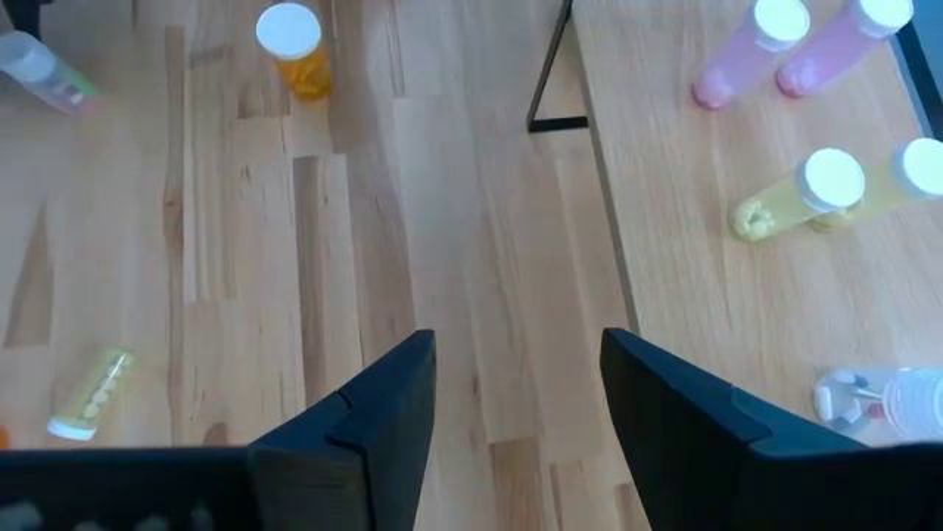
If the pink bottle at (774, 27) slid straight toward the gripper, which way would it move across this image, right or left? Left.
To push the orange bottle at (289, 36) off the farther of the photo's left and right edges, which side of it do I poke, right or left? Left.
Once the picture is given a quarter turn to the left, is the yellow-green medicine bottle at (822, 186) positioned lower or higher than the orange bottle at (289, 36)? Higher.
